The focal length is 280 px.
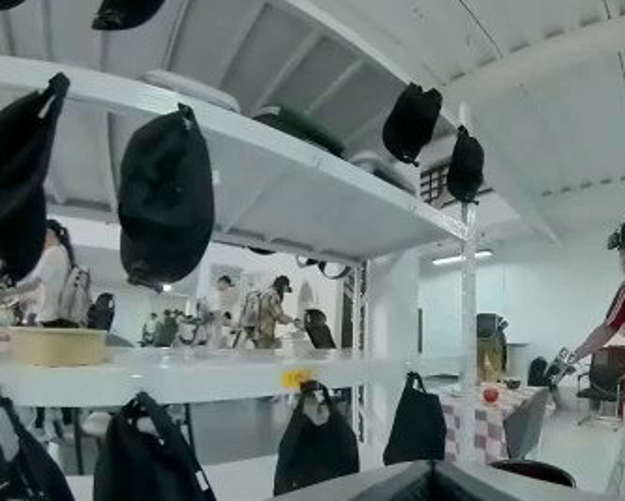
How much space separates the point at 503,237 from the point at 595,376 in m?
2.600

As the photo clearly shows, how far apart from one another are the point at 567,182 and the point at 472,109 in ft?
5.275

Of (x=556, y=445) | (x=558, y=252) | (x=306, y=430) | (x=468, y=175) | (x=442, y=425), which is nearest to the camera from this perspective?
(x=306, y=430)

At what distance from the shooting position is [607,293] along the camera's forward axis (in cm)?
245.3

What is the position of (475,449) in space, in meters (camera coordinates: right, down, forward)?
(0.640, 0.840, 0.863)

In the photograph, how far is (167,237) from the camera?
0.385 metres

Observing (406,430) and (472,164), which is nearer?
(406,430)

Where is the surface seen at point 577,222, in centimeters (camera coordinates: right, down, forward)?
(354.4, -62.9, 288.4)

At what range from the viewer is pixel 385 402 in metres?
1.085

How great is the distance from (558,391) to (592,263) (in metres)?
1.999

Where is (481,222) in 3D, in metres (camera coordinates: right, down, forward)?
(2.315, -0.503, 3.596)

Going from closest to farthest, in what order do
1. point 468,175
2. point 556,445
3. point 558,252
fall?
point 468,175
point 556,445
point 558,252

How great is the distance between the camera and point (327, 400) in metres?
0.462

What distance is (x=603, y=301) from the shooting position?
8.104 feet

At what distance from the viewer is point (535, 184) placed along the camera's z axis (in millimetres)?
2636

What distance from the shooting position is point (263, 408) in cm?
335.7

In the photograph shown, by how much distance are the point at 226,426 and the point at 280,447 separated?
318.3 centimetres

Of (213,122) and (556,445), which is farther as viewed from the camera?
(556,445)

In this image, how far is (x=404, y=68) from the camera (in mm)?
1742

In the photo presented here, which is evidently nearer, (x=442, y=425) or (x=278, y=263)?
(x=442, y=425)

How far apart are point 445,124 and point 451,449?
1383mm

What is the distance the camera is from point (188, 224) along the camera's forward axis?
0.394 m

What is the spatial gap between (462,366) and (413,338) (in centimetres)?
52.5
